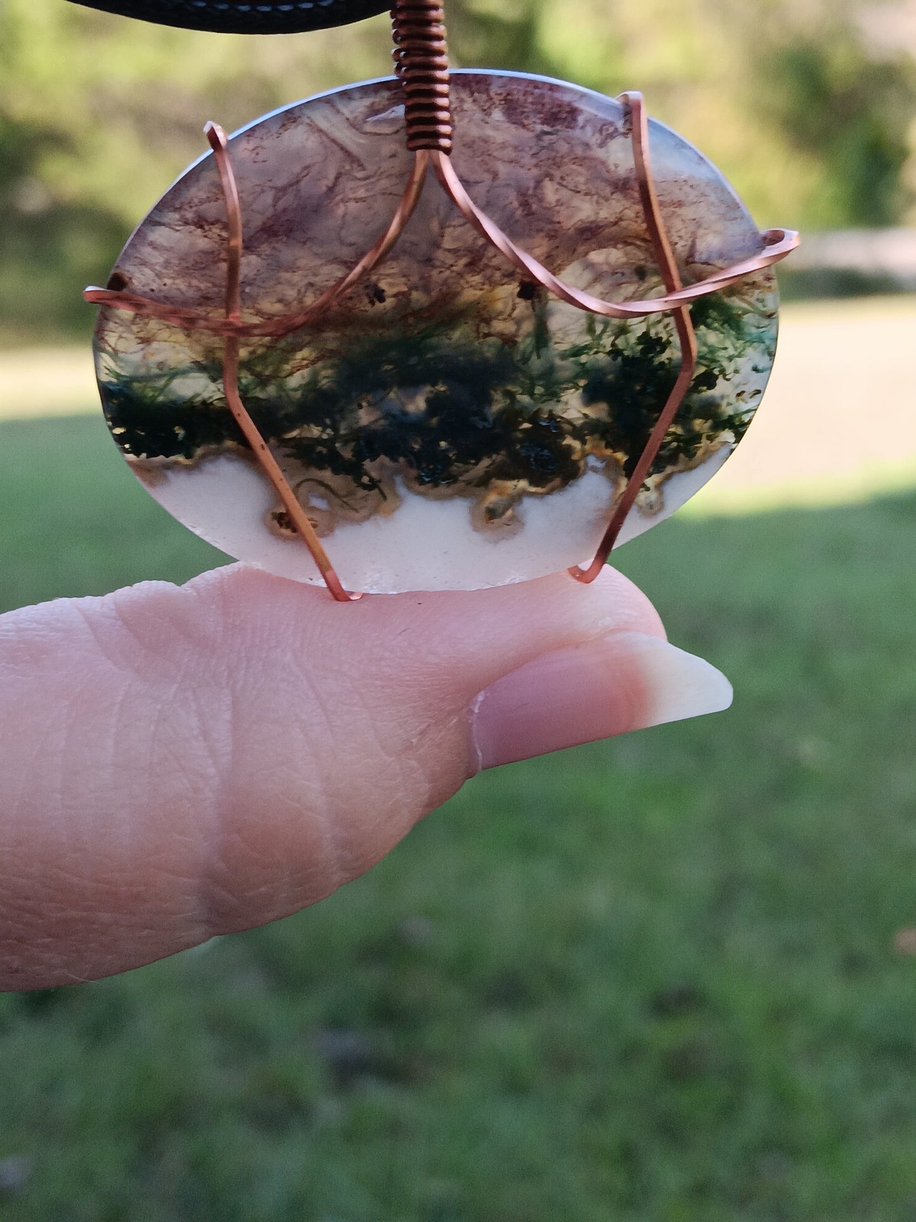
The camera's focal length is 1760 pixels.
Q1. Could a parallel gripper set to 9 cm close around the copper wire wrap at column 435, row 151?
A1. yes

Q2. Judging by the image, how wide do you think the moss agate pendant is? No need to be exact.
A2. 4 cm

